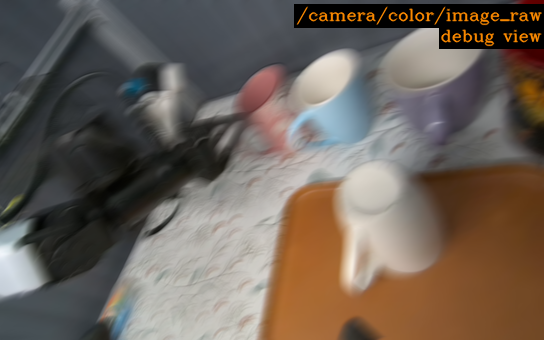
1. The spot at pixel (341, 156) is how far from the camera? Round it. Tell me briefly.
Approximately 41 centimeters.
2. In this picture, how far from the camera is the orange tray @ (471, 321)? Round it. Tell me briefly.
Depth: 25 centimeters.
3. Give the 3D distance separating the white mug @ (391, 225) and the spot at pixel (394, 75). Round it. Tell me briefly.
approx 19 centimeters
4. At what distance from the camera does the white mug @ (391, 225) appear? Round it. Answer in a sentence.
Its depth is about 23 centimeters.
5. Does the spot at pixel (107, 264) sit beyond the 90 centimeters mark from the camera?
no
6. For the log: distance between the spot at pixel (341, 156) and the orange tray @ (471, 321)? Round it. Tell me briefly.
About 23 centimeters apart.
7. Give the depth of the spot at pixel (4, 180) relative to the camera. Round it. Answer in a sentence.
The depth is 47 centimeters.
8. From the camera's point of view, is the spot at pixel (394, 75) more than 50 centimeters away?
no
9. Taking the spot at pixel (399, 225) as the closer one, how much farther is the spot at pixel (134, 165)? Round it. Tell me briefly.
About 5 centimeters further away.
